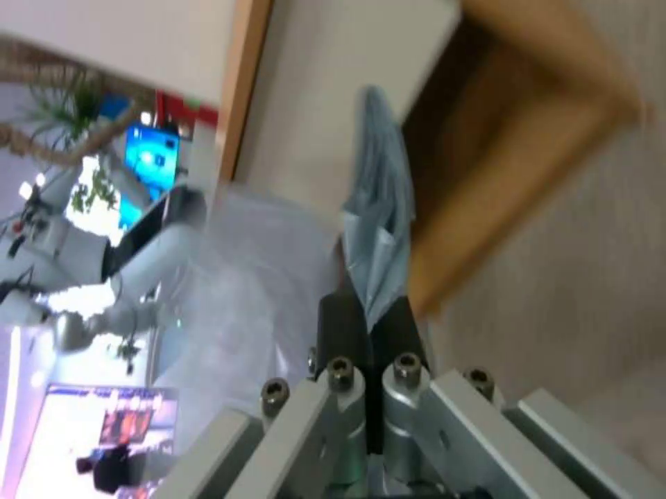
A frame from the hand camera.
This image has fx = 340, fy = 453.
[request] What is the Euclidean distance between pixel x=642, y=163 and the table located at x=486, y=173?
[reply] 6.8 inches.
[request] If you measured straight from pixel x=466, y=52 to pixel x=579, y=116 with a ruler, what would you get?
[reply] 8.4 inches.
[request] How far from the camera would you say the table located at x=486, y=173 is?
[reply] 19.8 inches.
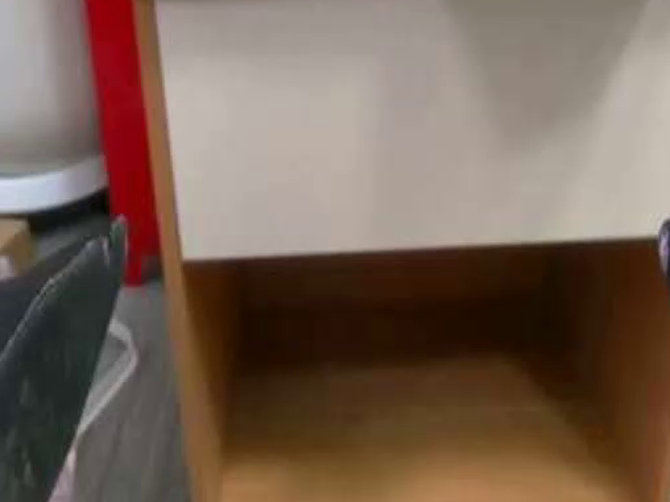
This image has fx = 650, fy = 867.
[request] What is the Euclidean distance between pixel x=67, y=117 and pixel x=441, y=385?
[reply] 26.7 inches.
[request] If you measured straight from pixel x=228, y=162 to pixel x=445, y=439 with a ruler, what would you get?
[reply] 13.1 inches.
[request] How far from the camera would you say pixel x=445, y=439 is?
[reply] 24.9 inches.
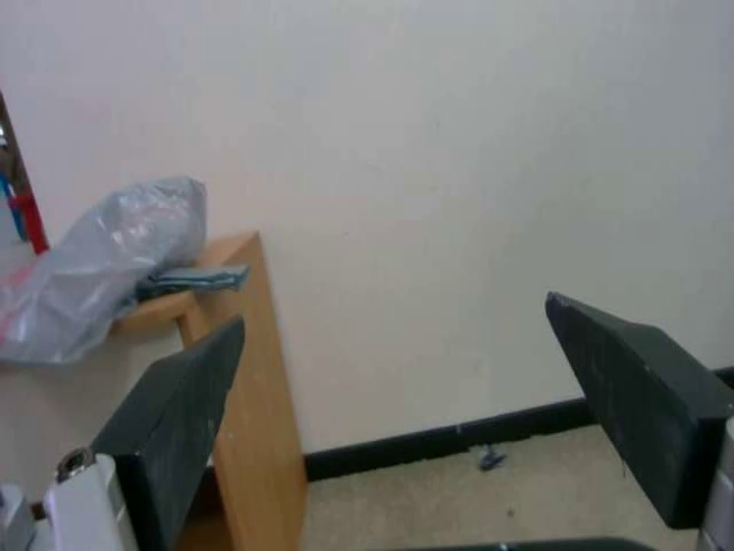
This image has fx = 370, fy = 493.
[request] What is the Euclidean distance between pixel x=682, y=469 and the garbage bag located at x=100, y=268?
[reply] 18.7 inches.
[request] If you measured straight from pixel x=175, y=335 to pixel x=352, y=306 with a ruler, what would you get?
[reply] 16.0 inches.
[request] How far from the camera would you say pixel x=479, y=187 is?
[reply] 29.3 inches.
